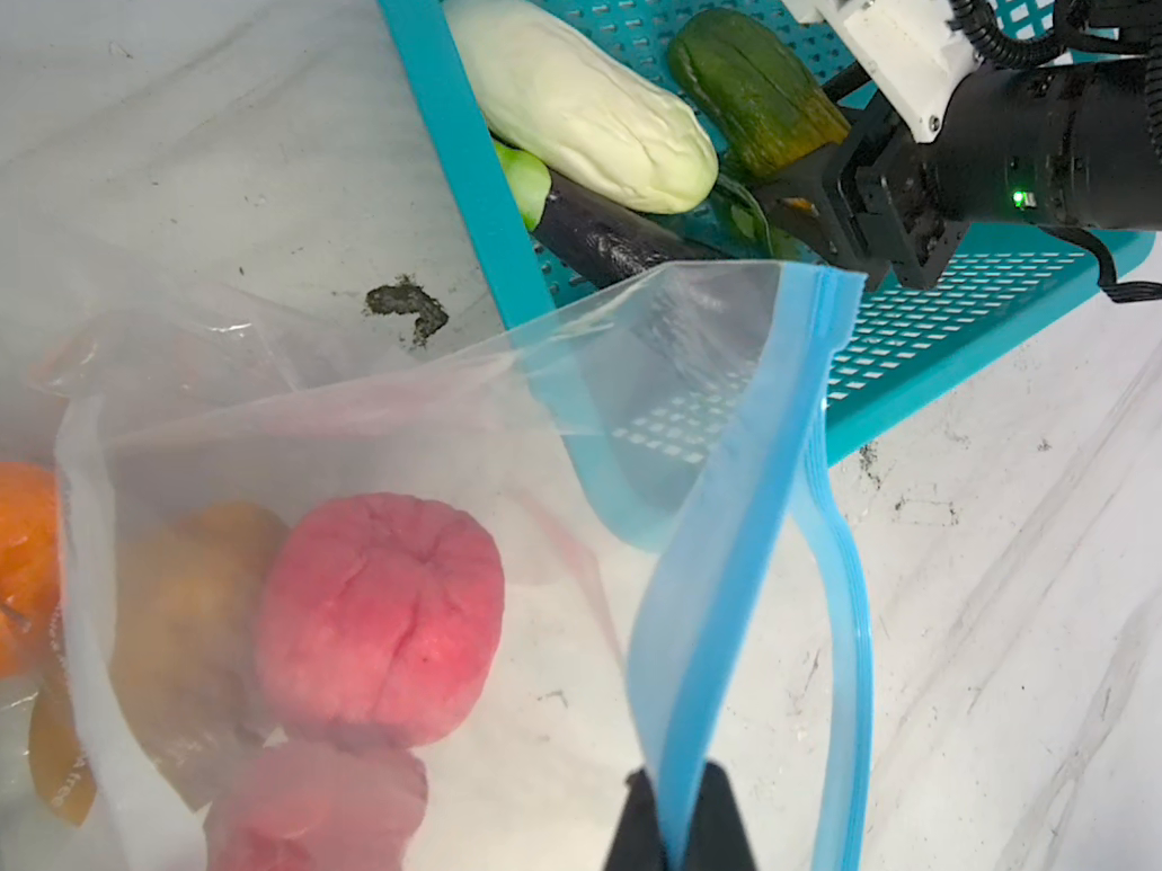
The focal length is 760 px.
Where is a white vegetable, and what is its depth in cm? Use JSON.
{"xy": [564, 100], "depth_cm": 29.5}
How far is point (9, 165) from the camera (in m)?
0.250
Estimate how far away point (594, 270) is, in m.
0.321
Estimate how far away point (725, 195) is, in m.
0.365
